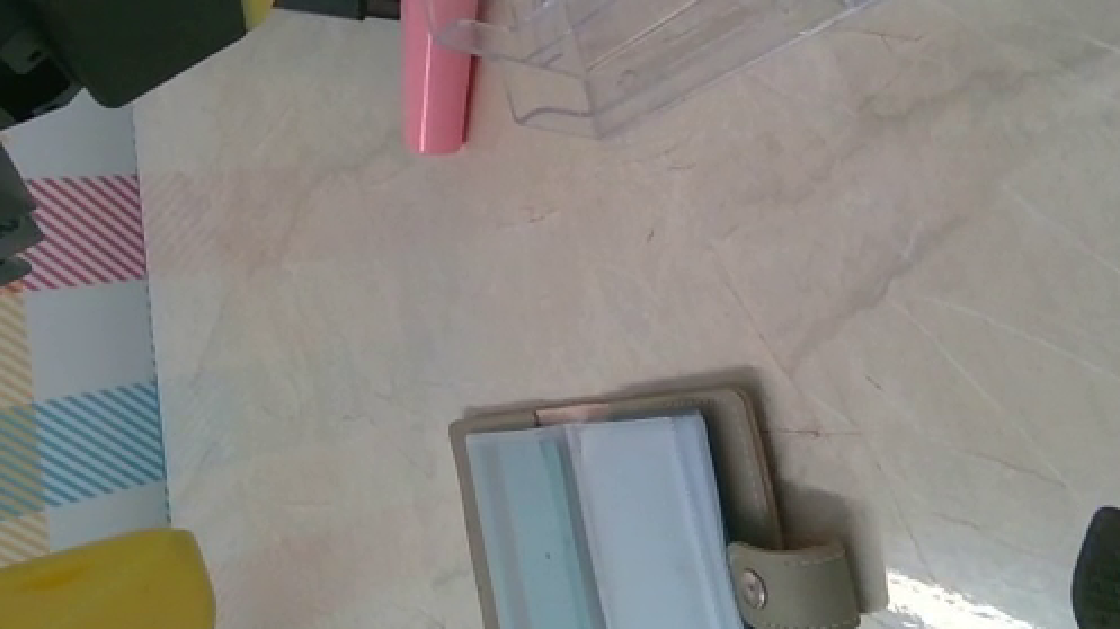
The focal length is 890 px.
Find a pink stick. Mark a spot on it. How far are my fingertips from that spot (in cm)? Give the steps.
Where the fingertips would meet: pixel (648, 571), depth ≈ 9.3 cm
Pink stick: pixel (438, 57), depth ≈ 30.9 cm
Ahead = object depth - fingertip depth = 30.9 - 9.3 = 21.6 cm
Right of the fingertips ≈ -7.0 cm
Down from the fingertips ≈ -9.8 cm
Total distance = sqrt(ahead^2 + right^2 + down^2) = sqrt(21.6^2 + (-7.0)^2 + (-9.8)^2) = 24.7 cm
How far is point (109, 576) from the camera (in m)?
0.08
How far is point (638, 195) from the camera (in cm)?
26.9
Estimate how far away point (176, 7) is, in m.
0.16
